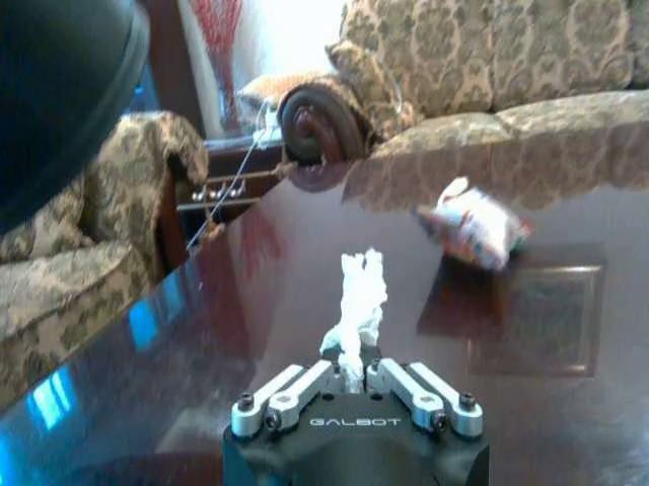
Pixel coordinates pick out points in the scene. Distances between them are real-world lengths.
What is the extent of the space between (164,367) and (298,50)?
2071mm

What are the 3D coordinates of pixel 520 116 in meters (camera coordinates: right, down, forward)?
(0.718, -0.366, 1.224)

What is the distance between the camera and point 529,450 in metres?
0.15

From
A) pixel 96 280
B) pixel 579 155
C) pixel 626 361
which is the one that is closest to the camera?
pixel 626 361

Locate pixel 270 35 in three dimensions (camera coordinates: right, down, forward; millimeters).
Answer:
(-371, -1015, 2098)

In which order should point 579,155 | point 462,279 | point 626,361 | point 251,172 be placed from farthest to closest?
point 251,172 > point 579,155 > point 462,279 > point 626,361

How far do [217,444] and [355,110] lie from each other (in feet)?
3.82

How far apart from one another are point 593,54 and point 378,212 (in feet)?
4.95

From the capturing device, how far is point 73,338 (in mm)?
647

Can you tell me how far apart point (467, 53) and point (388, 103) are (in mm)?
513

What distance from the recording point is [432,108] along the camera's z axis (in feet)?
5.21

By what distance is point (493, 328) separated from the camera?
23.1 centimetres

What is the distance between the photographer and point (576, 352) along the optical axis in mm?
198

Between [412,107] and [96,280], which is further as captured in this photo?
[412,107]

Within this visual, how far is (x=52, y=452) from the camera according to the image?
21.0 cm

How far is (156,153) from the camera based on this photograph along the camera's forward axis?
889mm

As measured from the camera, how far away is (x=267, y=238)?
46.1cm

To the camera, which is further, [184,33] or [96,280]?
[184,33]

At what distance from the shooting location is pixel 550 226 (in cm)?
34.3

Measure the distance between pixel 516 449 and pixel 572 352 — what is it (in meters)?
0.08

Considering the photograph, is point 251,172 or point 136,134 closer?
point 136,134

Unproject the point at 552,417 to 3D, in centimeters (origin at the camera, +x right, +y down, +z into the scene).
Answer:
(11.3, 6.5, 16.6)

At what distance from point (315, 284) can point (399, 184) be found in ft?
0.94
